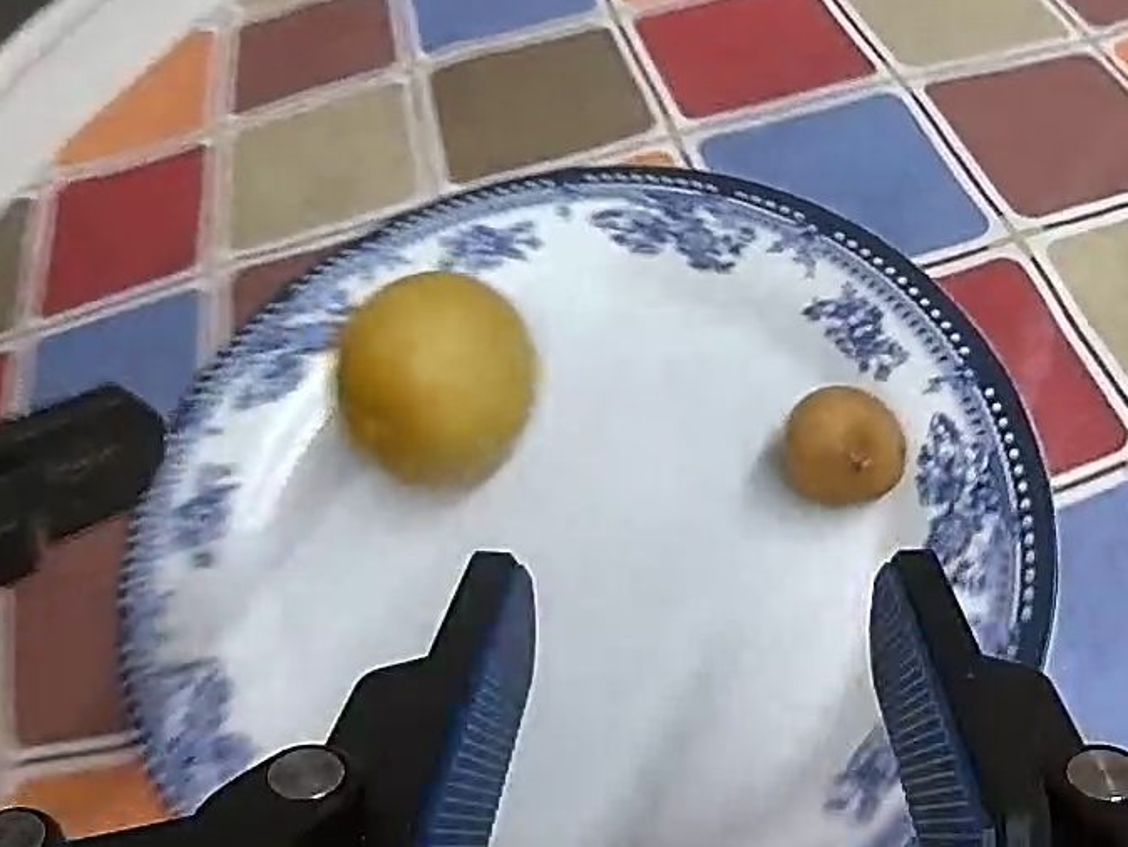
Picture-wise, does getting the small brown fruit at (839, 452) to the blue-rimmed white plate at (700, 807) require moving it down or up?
down

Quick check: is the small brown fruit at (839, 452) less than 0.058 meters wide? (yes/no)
yes

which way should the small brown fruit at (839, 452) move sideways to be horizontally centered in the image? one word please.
left

